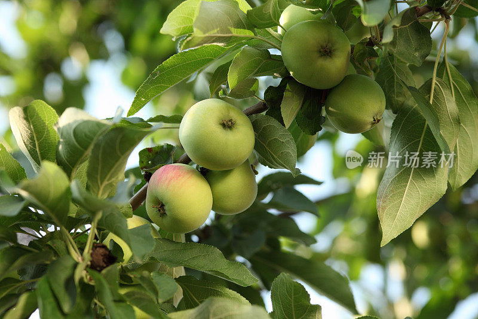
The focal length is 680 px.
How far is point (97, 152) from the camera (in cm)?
44.1
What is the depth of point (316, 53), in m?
0.484
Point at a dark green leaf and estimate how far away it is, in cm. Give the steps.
Position in the image: (199, 261)
Edges: (155, 246), (256, 279)
Size in the image = √((256 − 155)² + (279 − 246)²) = 106 px
Actual size ≈ 7.7 cm
Depth = focal length × actual size ÷ size in the image = 680 × 7.7 ÷ 106 = 49.4 cm
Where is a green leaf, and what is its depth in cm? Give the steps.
Position in the image: (407, 179)
Edges: (388, 242), (417, 108)
Size in the image = √((417 − 388)² + (242 − 108)²) = 137 px
Actual size ≈ 11.0 cm
Depth = focal length × actual size ÷ size in the image = 680 × 11.0 ÷ 137 = 54.6 cm
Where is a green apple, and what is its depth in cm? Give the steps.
Position in the image: (216, 134)
Edges: (184, 116), (250, 154)
Size in the image = √((250 − 184)² + (154 − 116)²) = 76 px
Actual size ≈ 5.5 cm
Depth = focal length × actual size ÷ size in the image = 680 × 5.5 ÷ 76 = 49.2 cm
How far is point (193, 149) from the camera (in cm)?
49.0
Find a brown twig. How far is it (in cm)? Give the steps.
Position in the image: (187, 159)
Edges: (129, 203), (263, 102)
Size in the image = √((263 − 129)² + (203 − 102)²) = 168 px
Actual size ≈ 13.6 cm
Depth = focal length × actual size ÷ size in the image = 680 × 13.6 ÷ 168 = 55.0 cm
